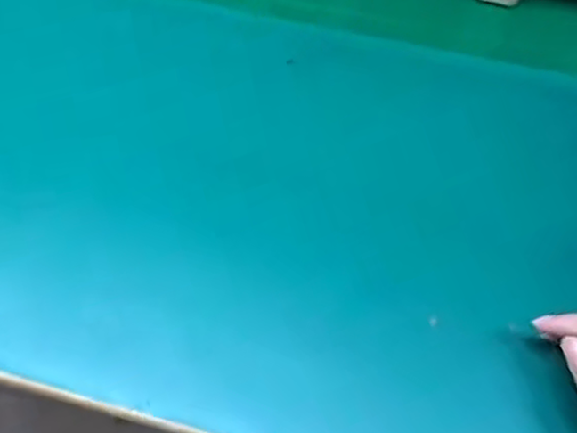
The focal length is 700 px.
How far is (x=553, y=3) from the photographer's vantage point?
0.655m

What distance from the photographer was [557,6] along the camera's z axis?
654 mm

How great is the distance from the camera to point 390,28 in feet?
2.159

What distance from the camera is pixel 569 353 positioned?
0.427 metres

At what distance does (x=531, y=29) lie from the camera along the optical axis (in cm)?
68.7

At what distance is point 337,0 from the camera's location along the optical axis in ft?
2.144

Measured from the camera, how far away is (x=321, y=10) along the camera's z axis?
2.170 ft

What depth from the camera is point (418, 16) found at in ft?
2.128
